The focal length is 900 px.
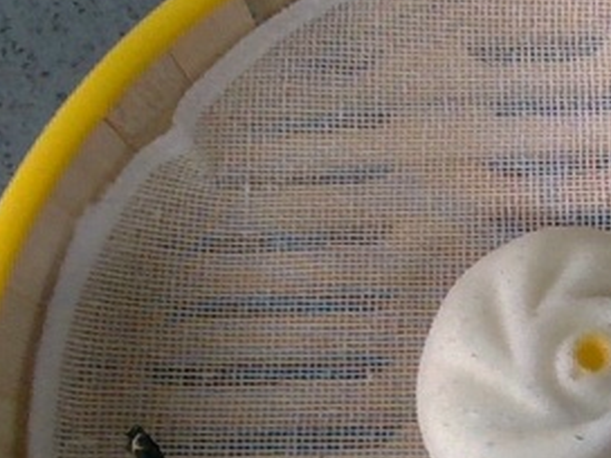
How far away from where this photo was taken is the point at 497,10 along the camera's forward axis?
0.18 meters

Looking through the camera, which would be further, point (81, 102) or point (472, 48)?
point (472, 48)

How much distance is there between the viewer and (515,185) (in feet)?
0.58

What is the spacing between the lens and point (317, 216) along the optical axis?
0.18 metres

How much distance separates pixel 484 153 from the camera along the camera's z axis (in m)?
0.18

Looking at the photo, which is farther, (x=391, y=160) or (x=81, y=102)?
(x=391, y=160)

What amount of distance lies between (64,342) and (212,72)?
5.7 centimetres

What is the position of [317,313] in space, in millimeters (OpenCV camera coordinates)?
(3, 16, 177)

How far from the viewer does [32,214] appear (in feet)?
0.52

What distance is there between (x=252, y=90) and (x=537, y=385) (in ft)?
0.28

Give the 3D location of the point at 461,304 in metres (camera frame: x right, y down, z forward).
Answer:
(0.026, 0.012, 0.148)

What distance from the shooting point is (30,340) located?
16.0cm

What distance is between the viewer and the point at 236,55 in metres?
0.18

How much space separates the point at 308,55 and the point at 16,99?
0.09m

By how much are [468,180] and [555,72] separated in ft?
0.10

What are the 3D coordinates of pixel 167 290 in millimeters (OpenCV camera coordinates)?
(-26, 12, 177)

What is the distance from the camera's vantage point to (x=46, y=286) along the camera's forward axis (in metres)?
0.16

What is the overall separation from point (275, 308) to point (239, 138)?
34mm

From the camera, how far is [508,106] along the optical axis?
183mm
